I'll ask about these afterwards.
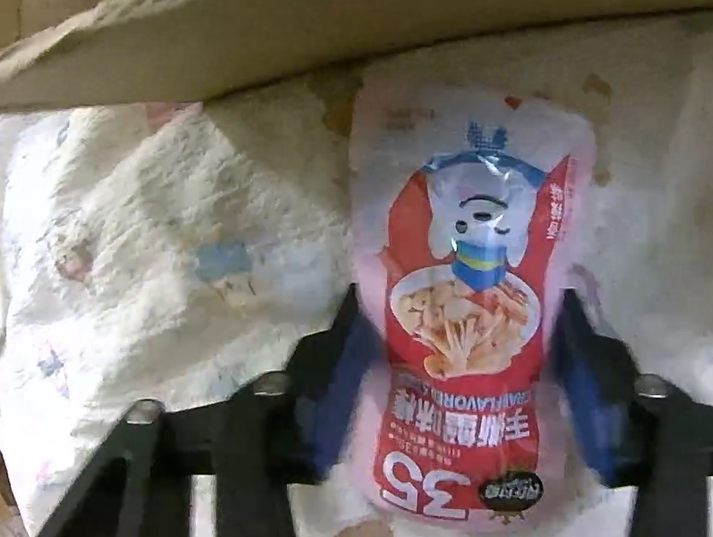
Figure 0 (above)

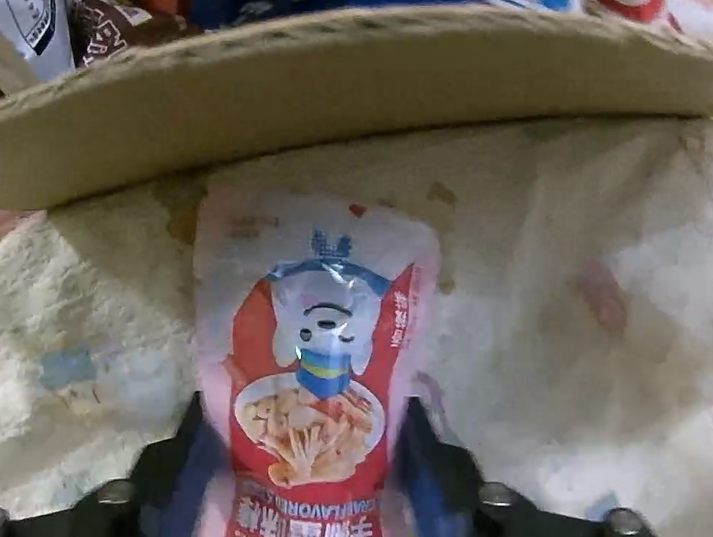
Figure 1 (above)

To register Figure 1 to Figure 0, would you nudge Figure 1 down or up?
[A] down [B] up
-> B
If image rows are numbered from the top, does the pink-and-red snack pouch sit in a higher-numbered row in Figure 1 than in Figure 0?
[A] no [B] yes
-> B
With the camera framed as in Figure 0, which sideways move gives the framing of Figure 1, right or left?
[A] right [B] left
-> A
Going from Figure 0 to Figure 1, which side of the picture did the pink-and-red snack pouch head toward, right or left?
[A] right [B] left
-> B
